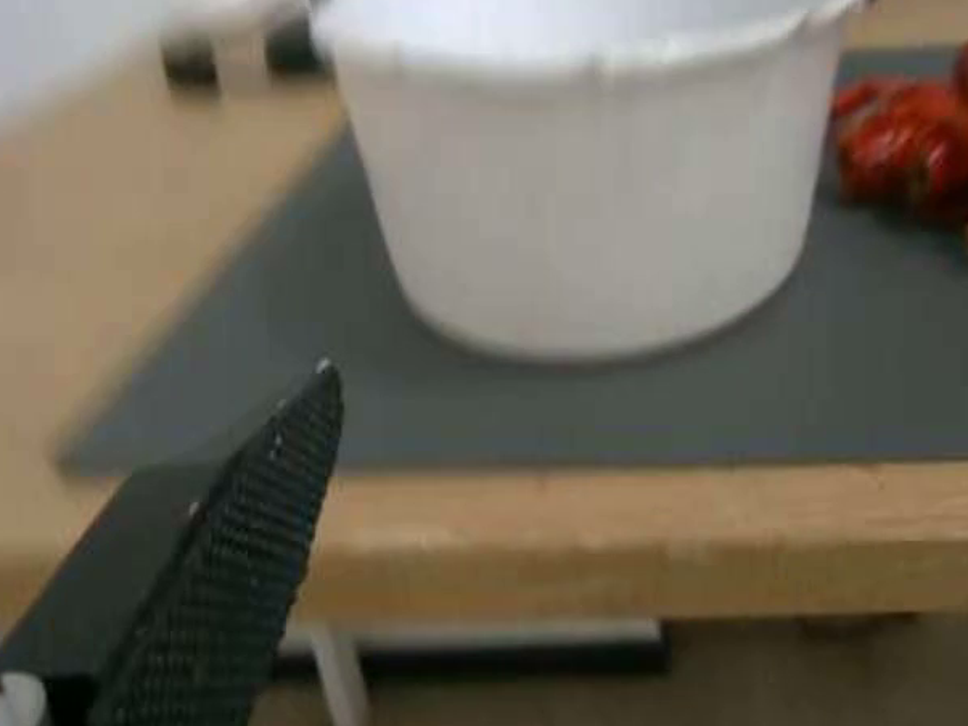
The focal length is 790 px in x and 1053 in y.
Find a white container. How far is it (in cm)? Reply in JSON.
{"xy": [587, 103], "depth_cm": 24.5}
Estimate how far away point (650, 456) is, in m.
0.236
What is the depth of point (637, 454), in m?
0.236
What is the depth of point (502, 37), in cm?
43.6
